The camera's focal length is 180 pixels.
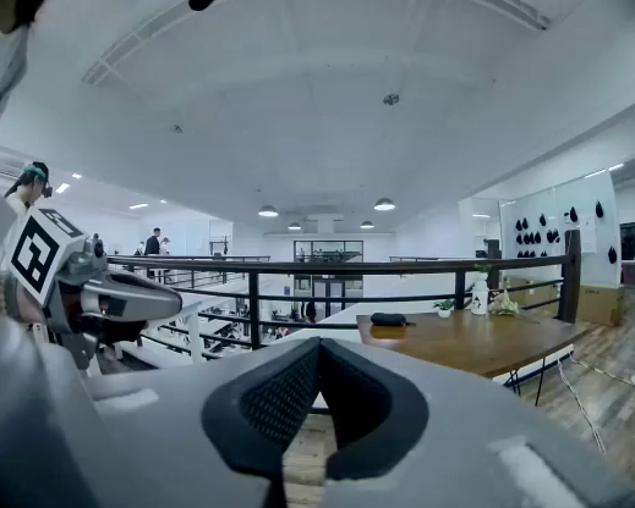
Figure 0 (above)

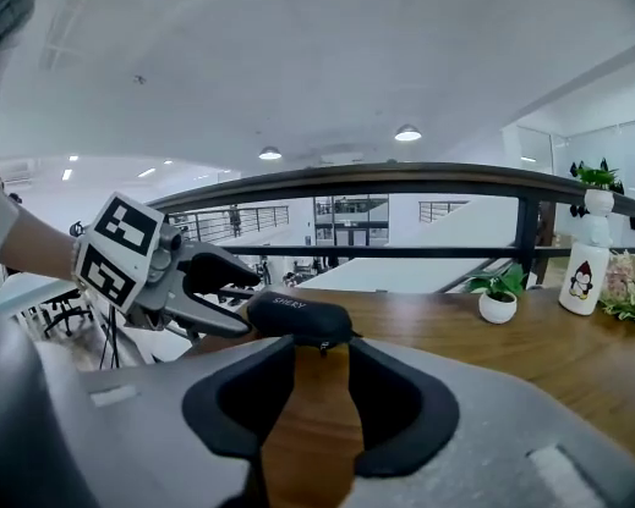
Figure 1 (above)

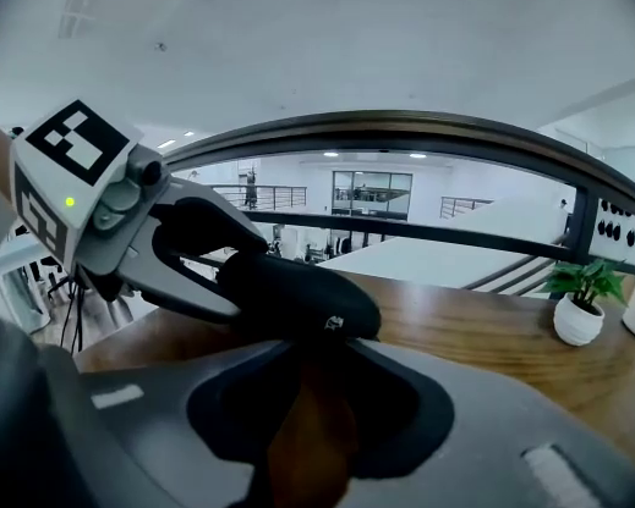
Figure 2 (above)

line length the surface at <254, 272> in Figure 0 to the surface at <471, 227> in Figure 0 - 4.08 m
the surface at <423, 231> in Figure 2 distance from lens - 0.33 m
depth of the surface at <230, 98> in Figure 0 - 1.78 m
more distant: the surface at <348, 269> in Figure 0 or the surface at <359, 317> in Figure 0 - The surface at <348, 269> in Figure 0
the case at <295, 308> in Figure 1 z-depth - 0.24 m
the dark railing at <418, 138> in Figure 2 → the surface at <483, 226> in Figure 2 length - 1.74 m
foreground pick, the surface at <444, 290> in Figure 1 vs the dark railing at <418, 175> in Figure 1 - The dark railing at <418, 175> in Figure 1
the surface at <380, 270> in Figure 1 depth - 1.98 m
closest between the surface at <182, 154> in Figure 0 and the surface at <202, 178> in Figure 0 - The surface at <182, 154> in Figure 0
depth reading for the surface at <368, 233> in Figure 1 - 5.86 m
